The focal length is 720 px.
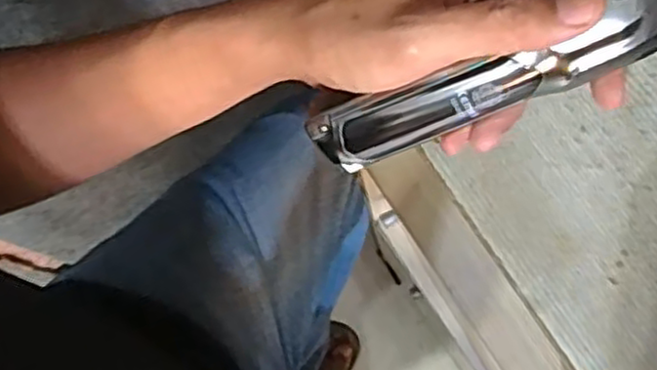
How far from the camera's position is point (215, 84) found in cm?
33.2

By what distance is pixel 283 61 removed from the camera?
0.996 ft

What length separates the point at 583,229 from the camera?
31.1 centimetres

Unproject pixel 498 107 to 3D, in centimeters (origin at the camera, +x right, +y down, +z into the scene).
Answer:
(7.1, -3.2, 29.2)

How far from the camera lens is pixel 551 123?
32.4 cm

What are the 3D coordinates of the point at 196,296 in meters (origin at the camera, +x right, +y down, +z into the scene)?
(-0.108, 0.090, 0.612)

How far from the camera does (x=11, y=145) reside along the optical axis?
410mm

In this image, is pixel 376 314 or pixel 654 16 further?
pixel 376 314

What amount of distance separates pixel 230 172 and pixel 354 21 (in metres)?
0.429

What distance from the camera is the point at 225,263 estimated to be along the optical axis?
0.621m

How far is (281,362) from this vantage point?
64.4 cm

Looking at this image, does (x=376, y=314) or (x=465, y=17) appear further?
(x=376, y=314)

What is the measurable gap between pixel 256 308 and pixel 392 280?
613 millimetres

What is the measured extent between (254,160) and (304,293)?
0.134 m

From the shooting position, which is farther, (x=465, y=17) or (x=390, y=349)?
(x=390, y=349)

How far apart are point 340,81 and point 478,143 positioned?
65mm

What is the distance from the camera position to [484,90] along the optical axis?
0.288 m

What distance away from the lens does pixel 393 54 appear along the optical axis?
266 millimetres

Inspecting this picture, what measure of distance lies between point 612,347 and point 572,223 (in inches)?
2.10

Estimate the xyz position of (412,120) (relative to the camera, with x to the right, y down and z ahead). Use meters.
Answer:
(0.036, -0.028, 0.305)

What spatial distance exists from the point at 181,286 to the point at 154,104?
293mm
